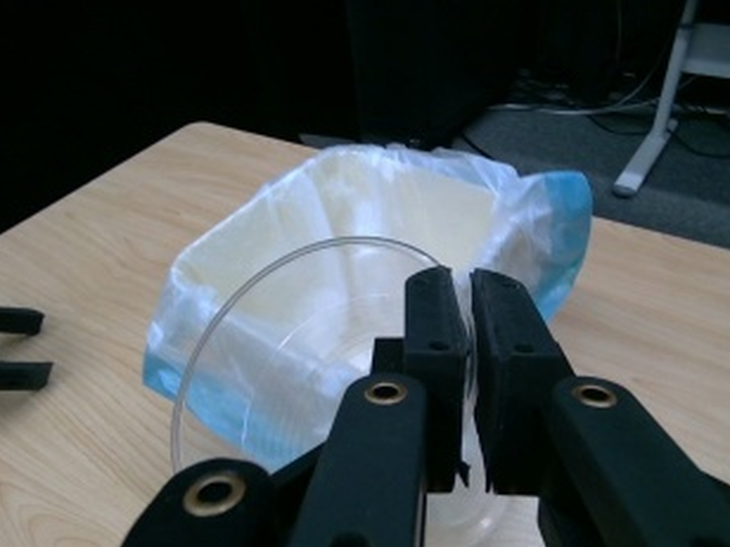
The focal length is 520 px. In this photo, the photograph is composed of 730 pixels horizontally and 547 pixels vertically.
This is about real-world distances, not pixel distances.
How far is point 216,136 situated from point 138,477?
1.653 feet

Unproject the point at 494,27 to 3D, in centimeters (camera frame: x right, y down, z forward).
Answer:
(46.1, -87.6, 179.1)

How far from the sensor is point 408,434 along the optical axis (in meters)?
0.063

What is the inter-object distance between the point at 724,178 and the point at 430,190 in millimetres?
1602

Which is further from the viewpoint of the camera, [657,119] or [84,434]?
[657,119]

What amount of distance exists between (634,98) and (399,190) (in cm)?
184.4

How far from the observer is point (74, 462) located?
0.389m

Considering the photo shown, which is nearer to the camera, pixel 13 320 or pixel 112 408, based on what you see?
pixel 112 408

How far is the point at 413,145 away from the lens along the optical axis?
5.769 feet

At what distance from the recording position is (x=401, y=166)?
339 millimetres

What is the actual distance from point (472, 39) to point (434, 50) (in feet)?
0.788

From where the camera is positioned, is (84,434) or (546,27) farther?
(546,27)

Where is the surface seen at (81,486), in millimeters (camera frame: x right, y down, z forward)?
(-194, 148, 374)

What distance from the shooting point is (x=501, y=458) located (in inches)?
3.08

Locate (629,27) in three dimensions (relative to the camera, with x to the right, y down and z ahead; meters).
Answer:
(0.906, -0.846, 1.678)

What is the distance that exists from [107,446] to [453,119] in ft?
5.355

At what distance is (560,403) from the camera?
67 mm

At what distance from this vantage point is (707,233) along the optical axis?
4.397ft

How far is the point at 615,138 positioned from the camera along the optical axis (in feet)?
5.709

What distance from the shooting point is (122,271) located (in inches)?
21.67

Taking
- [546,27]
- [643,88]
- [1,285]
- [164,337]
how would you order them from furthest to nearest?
[546,27], [643,88], [1,285], [164,337]

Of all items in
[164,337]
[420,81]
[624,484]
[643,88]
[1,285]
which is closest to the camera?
[624,484]

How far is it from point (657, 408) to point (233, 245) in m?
0.300
